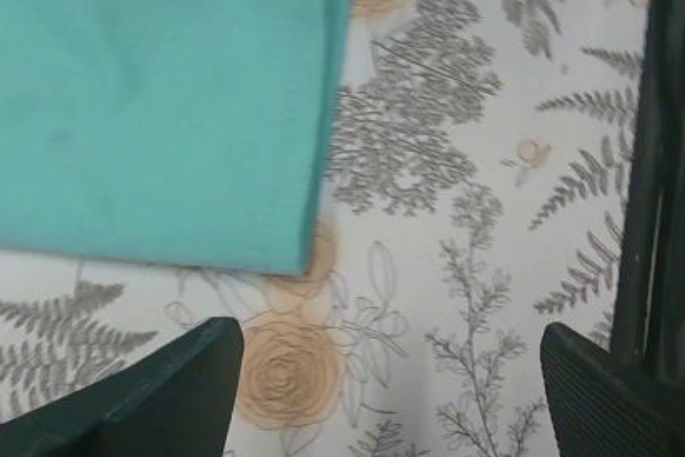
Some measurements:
(1) Would the gripper have to move left or right to meet the teal cloth at x=110, y=25?
Solution: Left.
(2) Give the along-axis distance from the fingertip plane to the teal cloth at x=110, y=25. I need it in cm.
Solution: Approx. 12.2 centimetres.
